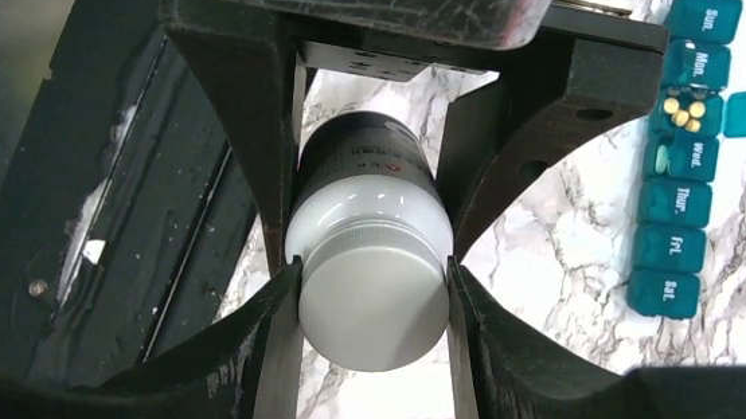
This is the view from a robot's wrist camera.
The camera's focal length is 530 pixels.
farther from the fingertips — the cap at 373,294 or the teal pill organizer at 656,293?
teal pill organizer
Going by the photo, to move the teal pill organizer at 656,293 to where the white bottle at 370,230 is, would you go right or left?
left
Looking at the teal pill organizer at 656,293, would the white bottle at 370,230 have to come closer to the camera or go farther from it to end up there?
farther
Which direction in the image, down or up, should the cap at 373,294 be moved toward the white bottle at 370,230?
up
